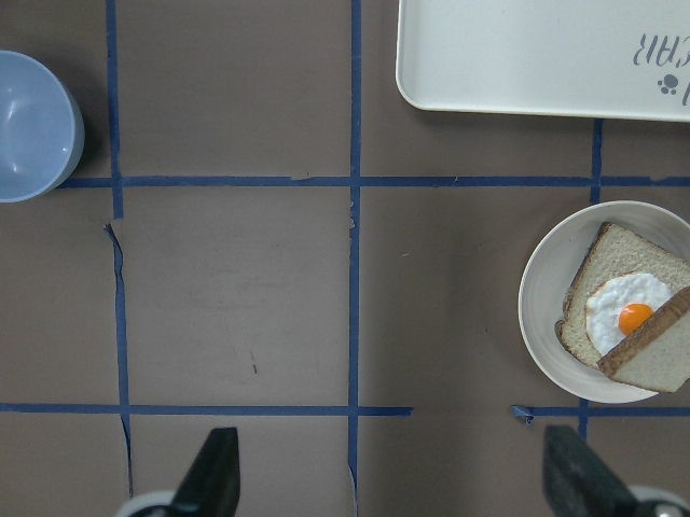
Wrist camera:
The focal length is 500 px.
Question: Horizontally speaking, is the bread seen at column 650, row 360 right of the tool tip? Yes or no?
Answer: yes

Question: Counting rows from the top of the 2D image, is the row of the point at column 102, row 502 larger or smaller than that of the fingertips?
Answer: The row number is larger for the point at column 102, row 502.

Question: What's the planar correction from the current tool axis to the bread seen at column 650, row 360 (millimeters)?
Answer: Move 255 millimeters right and 61 millimeters down.

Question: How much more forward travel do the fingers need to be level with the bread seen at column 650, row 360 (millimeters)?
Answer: Around 275 millimeters forward.

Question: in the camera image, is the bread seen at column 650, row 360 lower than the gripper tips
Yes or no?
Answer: No.

